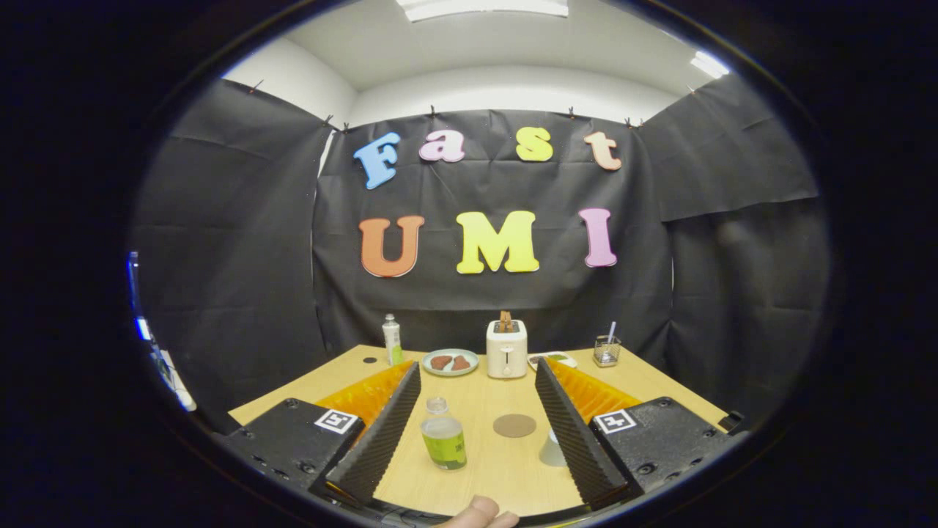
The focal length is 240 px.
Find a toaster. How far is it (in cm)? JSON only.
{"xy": [506, 343], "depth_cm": 67.2}
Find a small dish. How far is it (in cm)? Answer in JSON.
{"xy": [454, 353], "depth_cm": 84.4}
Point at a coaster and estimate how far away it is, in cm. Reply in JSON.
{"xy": [513, 426], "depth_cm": 40.8}
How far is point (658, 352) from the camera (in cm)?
86.7
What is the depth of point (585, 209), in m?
0.96
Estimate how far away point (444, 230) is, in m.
1.01
